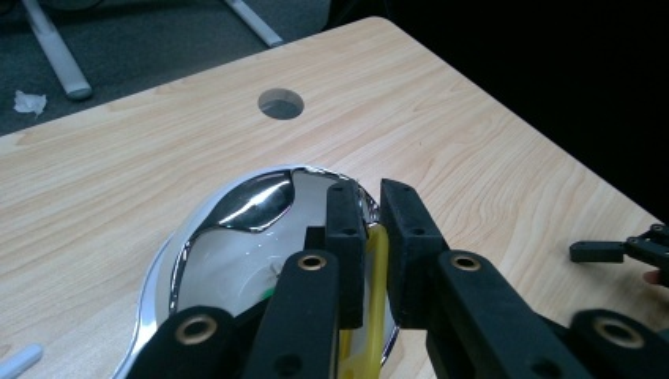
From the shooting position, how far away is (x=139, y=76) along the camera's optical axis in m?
1.220

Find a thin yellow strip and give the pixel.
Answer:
[376, 273]

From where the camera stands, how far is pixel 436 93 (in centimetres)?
43.4

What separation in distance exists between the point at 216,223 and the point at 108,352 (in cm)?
14.2

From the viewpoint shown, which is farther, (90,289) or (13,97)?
(13,97)

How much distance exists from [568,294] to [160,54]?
1466 millimetres

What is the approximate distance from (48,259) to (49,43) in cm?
130.3

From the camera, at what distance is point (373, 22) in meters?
0.499

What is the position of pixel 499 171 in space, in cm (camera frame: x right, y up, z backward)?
(18.1, 2.0, -37.7)

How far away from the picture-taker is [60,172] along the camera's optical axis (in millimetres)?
277

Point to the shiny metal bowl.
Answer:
(237, 237)

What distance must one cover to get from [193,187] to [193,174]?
0.043 ft

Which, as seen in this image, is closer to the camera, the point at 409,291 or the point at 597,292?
the point at 409,291

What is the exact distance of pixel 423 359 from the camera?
0.821ft

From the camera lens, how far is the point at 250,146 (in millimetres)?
331

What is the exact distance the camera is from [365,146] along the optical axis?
0.360 metres

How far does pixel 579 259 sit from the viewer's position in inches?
12.57

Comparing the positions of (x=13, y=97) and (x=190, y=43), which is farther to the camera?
(x=190, y=43)

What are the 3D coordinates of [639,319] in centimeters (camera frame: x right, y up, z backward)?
(27.2, -11.6, -30.4)
